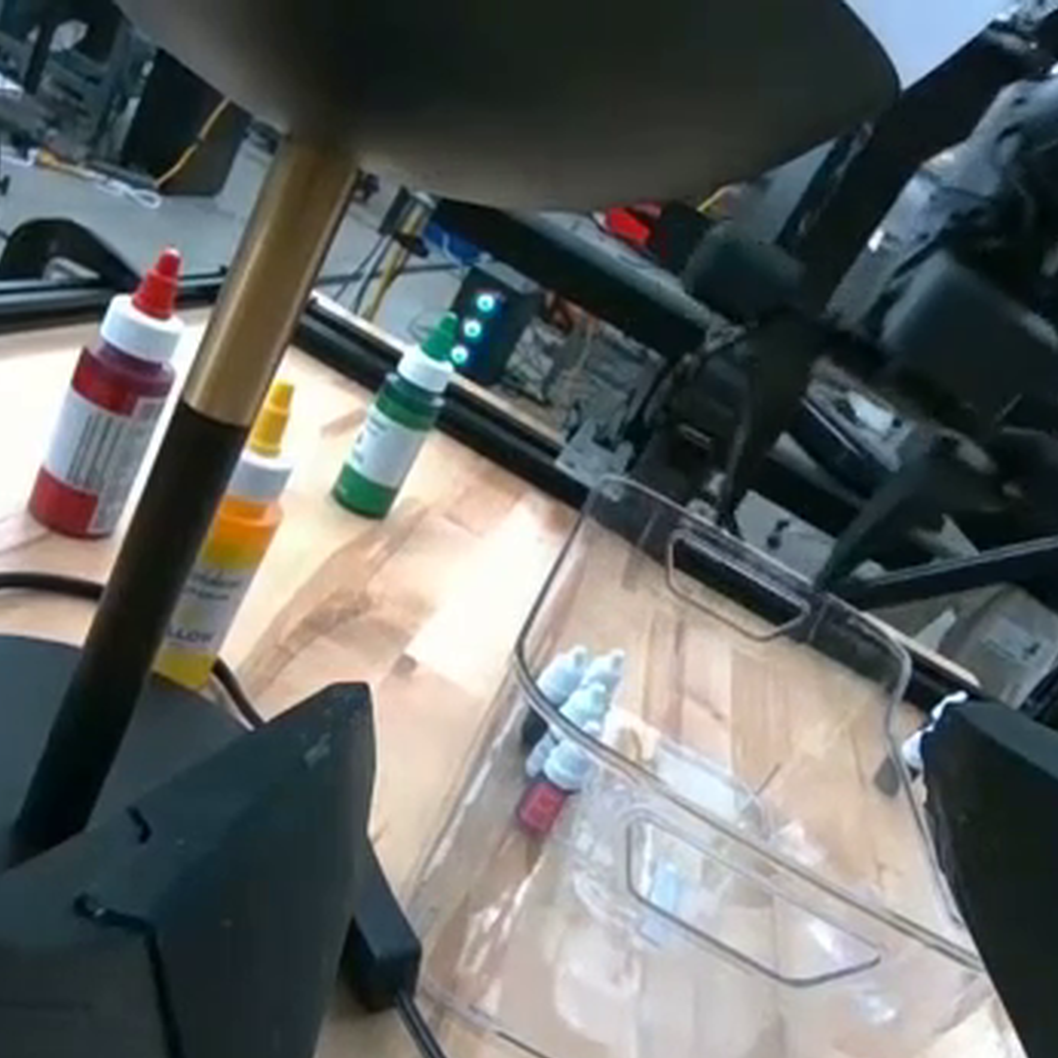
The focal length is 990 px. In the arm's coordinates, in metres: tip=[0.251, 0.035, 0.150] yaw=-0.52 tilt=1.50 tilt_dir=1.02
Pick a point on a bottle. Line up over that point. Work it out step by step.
Bottle: pixel (123, 377)
Spot straight below the gripper: below the picture
Offset right in the picture ≈ -0.152 m
Offset up in the picture ≈ 0.293 m
Picture right, in the arm's axes = (cos(yaw), sin(yaw)) = (cos(-0.52), sin(-0.52)) = (0.868, -0.497)
Picture up, in the arm's axes = (-sin(yaw), cos(yaw)) = (0.497, 0.868)
Move = offset right · picture right + offset up · picture up = -0.152 · (0.868, -0.497) + 0.293 · (0.497, 0.868) = (0.014, 0.330) m
New position = tip + move = (0.251, 0.035) + (0.014, 0.330) = (0.265, 0.365) m
Distance to move = √(0.014² + 0.330²) = 0.330 m
Lined up to begin with (within 0.02 m)? 0.330 ≥ 0.02, so no
